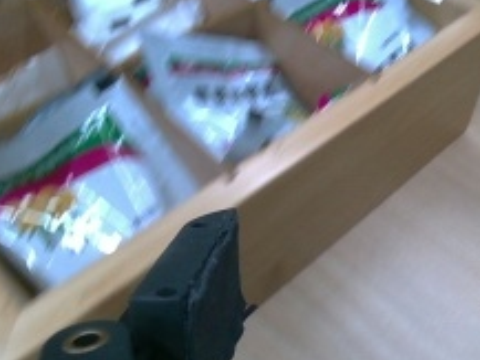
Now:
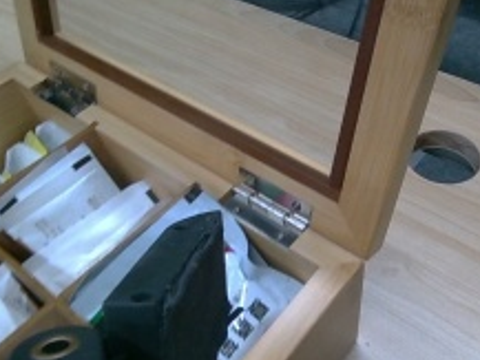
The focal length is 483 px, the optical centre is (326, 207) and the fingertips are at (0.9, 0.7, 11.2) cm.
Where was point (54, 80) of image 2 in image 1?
out of view
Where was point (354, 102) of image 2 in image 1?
out of view
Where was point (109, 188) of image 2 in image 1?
out of view
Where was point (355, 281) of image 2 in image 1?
out of view
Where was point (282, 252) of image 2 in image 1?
[432, 6]
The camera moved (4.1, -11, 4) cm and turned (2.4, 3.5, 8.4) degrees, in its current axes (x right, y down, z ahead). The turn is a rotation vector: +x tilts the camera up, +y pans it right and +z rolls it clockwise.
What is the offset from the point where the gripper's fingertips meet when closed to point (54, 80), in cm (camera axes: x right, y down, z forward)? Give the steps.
Match in image 1: out of view, so can't triangulate
Estimated depth ≈ 25.6 cm
Right of the camera ≈ -14.6 cm
Down from the camera ≈ -6.8 cm
From the fingertips = (right, down, depth) − fingertips = (-14.6, -6.8, 25.6) − (0.9, 0.7, 11.2) = (-15.5, -7.5, 14.4) cm
Between the fingers? no
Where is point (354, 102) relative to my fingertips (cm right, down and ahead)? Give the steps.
Match in image 1: out of view, so can't triangulate
Estimated depth ≈ 15.8 cm
Right of the camera = (x − centre x) × depth / focal length = (354 − 326) × 15.8 / 483 = 0.9 cm
Down from the camera = (y − centre y) × depth / focal length = (102 − 207) × 15.8 / 483 = -3.4 cm
From the fingertips = (right, down, depth) − fingertips = (0.9, -3.4, 15.8) − (0.9, 0.7, 11.2) = (0.0, -4.1, 4.6) cm
Between the fingers? no
